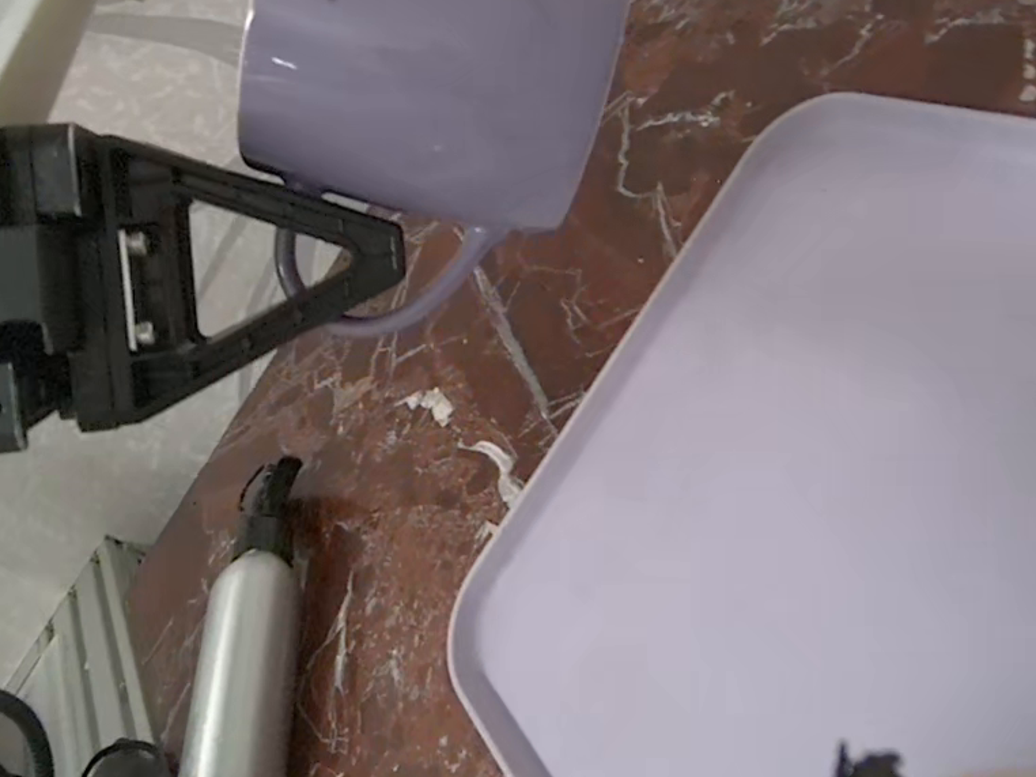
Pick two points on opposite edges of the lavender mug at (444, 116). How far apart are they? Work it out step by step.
Real span: about 8.8 cm
Edge pixels: (242, 49), (585, 163)
Apparent span = sqrt((585 - 242)^2 + (163 - 49)^2) = 361 px
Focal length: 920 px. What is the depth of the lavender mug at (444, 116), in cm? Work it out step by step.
Depth = focal length * real span / apparent span = 920 * 8.8 / 361 = 22.4 cm
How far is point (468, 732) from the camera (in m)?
0.362
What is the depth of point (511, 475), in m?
0.420
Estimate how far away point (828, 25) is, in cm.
41.8
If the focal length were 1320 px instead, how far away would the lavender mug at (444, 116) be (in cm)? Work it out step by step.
Depth = focal length * real span / apparent span = 1320 * 8.8 / 361 = 32.2 cm
